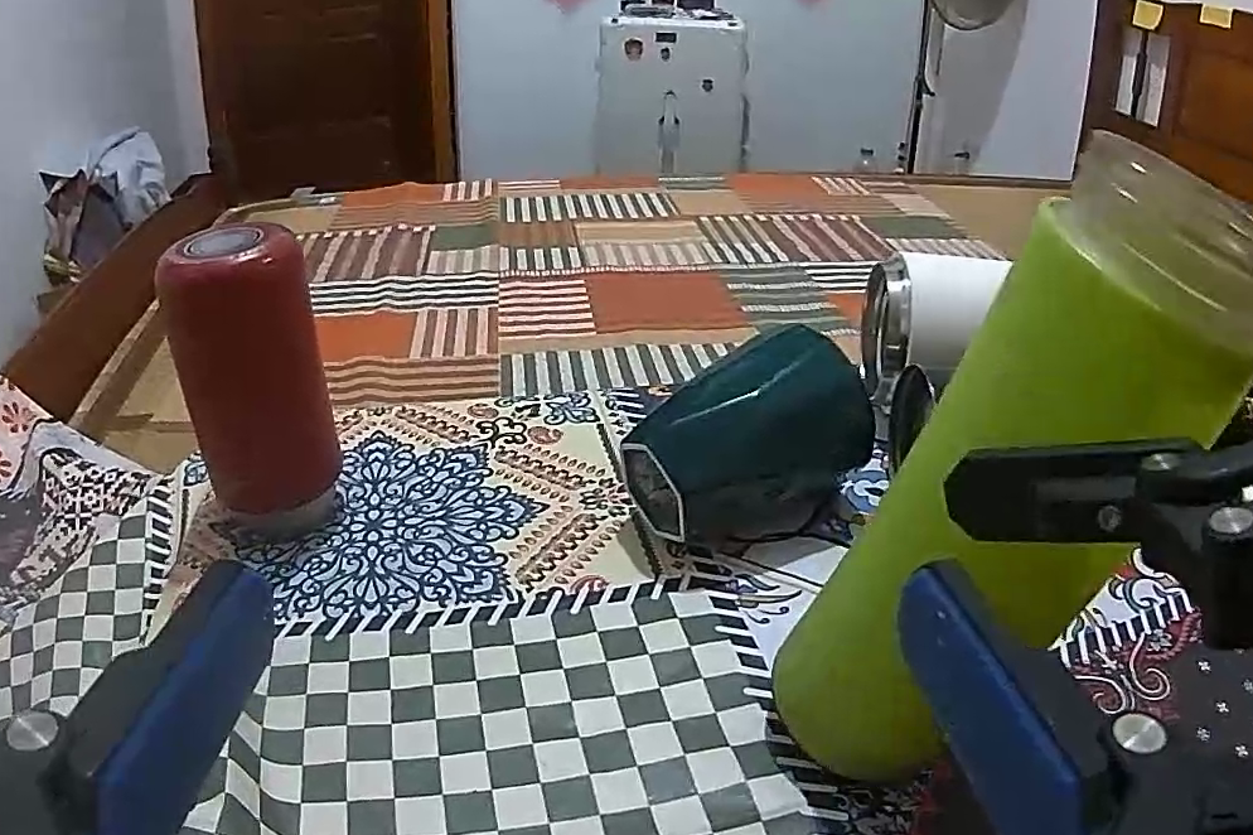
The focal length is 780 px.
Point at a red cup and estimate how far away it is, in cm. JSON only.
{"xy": [254, 389], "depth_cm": 26.5}
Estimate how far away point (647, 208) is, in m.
1.239
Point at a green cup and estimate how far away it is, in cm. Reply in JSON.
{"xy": [982, 394], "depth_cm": 14.1}
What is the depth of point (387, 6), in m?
2.415
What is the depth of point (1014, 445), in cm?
13.3
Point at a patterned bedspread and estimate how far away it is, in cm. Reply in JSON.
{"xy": [487, 773], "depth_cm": 20.5}
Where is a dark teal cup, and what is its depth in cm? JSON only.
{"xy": [751, 452], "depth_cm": 27.4}
